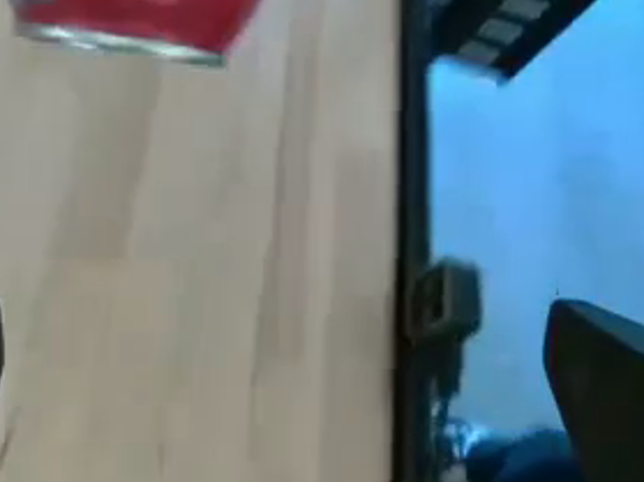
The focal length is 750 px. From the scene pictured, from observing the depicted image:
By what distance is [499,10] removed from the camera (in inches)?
33.03

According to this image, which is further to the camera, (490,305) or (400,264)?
(490,305)

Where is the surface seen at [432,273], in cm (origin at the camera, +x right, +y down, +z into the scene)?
(7.0, 2.1, 51.3)

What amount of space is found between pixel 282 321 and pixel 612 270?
57.38 inches

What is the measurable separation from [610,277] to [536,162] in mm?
303

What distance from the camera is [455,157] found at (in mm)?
1752

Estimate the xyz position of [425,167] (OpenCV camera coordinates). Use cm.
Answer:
(7.7, -5.8, 59.9)

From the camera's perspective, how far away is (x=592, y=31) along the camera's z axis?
7.019ft

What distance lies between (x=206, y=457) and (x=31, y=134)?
238 mm

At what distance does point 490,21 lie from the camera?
85.2 centimetres

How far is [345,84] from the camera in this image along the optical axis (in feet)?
1.980

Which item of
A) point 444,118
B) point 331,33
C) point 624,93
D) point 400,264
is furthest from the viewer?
point 624,93

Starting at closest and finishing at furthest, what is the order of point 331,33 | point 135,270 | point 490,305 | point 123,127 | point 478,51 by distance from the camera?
point 135,270
point 123,127
point 331,33
point 478,51
point 490,305

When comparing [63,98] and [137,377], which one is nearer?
[137,377]

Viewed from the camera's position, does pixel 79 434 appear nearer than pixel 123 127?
Yes

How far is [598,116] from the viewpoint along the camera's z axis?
2004 mm

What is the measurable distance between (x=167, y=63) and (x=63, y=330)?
220mm

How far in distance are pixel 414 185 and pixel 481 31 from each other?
35.7 cm

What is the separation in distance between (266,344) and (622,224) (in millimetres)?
1563

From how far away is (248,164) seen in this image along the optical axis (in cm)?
53.7

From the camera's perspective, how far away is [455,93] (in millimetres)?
1836

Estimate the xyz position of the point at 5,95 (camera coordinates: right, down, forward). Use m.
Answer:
(-0.216, -0.099, 0.480)

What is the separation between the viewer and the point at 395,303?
0.542 m
